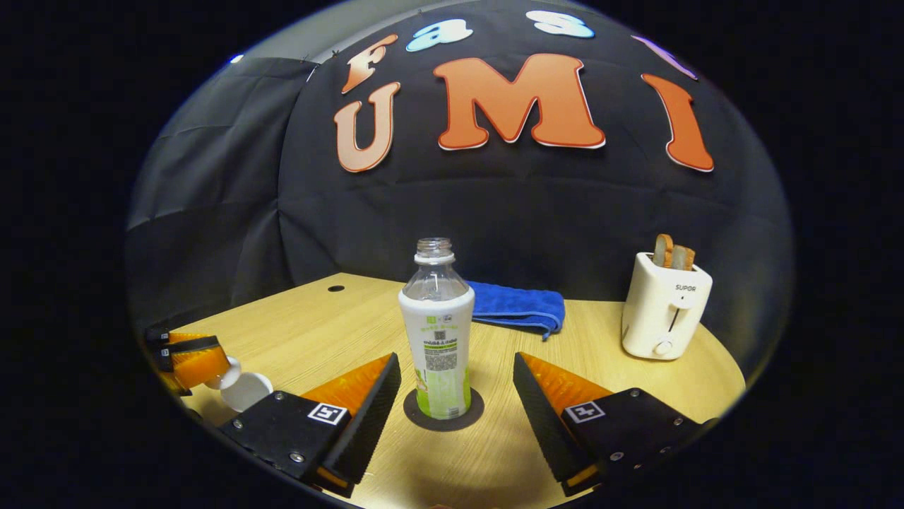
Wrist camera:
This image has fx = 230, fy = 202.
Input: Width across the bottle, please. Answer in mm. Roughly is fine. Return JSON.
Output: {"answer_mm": 47}
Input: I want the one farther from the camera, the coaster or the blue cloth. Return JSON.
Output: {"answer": "blue cloth"}
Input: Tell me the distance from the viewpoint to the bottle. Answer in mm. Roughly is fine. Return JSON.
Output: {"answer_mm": 150}
